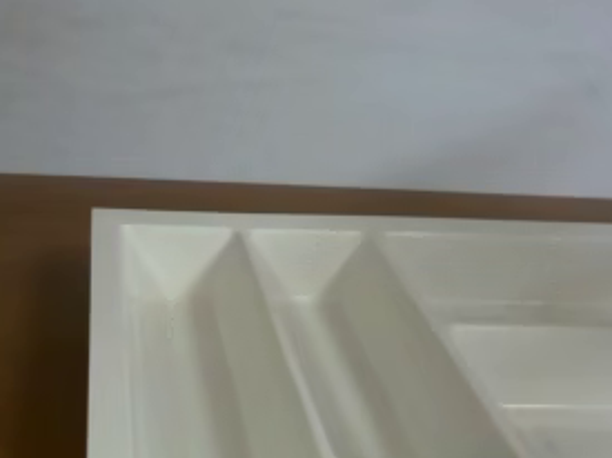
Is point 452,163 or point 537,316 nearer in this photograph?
point 537,316

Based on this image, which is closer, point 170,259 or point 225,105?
point 170,259

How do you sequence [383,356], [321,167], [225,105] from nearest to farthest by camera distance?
[383,356], [225,105], [321,167]

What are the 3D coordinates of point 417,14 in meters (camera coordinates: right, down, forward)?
(0.084, -0.169, 0.614)

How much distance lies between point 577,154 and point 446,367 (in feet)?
1.324

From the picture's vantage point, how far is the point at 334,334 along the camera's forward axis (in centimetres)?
45.3

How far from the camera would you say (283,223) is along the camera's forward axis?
18.18 inches

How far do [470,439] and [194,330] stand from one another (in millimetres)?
178

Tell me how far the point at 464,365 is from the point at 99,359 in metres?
0.171

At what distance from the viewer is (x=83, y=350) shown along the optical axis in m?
0.386

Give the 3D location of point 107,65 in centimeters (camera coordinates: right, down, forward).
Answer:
(-15.8, -13.2, 56.8)

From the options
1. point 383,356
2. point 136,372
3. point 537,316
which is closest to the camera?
point 136,372

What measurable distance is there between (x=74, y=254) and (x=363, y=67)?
0.289m

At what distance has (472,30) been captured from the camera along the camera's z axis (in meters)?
0.632

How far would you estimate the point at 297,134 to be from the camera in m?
0.633

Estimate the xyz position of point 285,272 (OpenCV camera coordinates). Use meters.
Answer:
(-0.014, 0.028, 0.466)

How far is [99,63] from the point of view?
56.5cm

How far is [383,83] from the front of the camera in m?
0.632

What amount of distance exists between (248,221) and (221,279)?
0.131 feet

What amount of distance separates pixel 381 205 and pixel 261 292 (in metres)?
0.252

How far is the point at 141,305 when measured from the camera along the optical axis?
44.5 centimetres

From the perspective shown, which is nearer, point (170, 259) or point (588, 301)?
point (170, 259)

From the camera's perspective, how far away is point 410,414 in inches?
14.94
